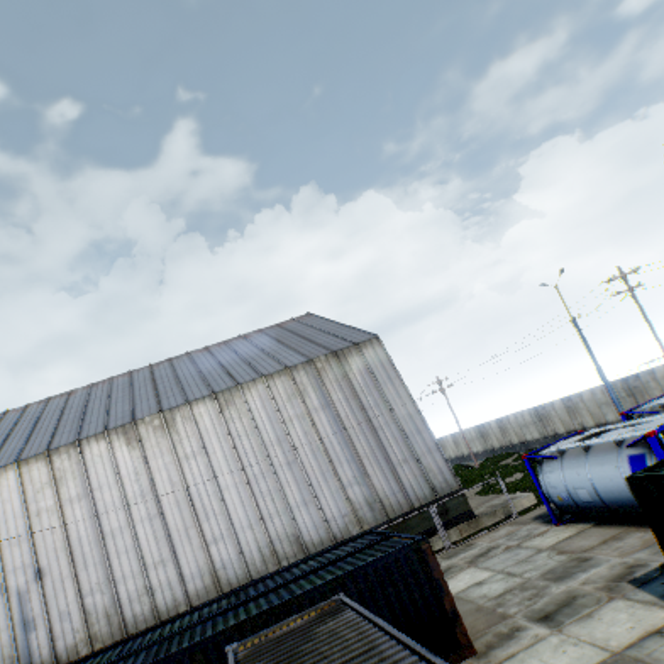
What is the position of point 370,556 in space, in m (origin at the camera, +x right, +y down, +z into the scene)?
(1.02, 6.27, 14.66)

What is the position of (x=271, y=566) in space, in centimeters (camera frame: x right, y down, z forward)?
(-286, 1117, 2476)

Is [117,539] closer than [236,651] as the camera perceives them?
No

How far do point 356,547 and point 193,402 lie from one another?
14573 mm

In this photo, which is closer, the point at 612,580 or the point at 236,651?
the point at 236,651

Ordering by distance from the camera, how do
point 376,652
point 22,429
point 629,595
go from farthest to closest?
1. point 22,429
2. point 629,595
3. point 376,652

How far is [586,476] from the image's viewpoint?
63.1 ft

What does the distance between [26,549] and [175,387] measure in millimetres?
11545

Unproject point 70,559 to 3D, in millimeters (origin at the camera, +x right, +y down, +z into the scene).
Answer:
(-12009, 10576, 23716)

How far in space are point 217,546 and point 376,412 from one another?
10.7 meters

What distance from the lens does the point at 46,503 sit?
24.9 m

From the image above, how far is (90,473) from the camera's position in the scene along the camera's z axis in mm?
25923

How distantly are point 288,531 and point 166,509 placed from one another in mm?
6015

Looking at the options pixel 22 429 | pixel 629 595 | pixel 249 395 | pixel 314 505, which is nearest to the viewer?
pixel 629 595

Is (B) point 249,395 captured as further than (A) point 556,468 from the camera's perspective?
Yes

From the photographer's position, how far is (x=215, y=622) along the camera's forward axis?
13870mm

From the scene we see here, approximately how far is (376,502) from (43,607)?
15.9 meters

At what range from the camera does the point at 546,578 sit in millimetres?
16498

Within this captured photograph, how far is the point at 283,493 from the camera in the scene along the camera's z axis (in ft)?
87.2

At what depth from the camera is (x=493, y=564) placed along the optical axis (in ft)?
65.3

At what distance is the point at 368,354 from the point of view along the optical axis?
31.3m

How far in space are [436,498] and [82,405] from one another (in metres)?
22.1

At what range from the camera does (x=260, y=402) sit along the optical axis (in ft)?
95.0
